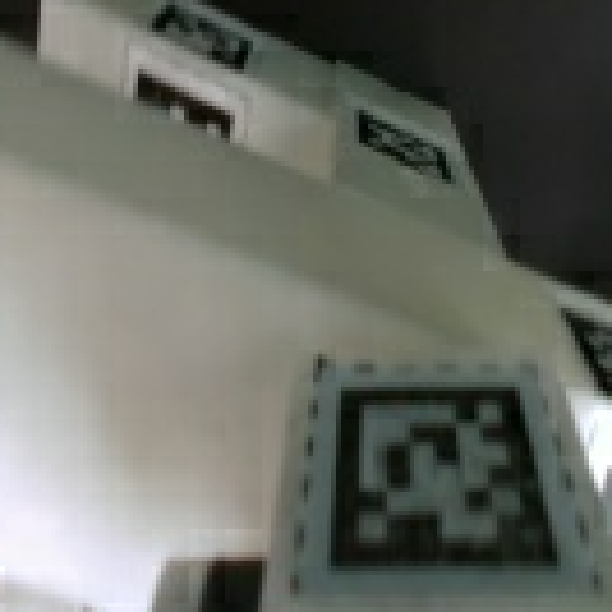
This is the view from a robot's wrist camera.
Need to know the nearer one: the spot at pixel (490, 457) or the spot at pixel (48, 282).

The spot at pixel (490, 457)

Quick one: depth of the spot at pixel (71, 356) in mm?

97 mm

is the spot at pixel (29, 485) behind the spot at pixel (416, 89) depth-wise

Nope

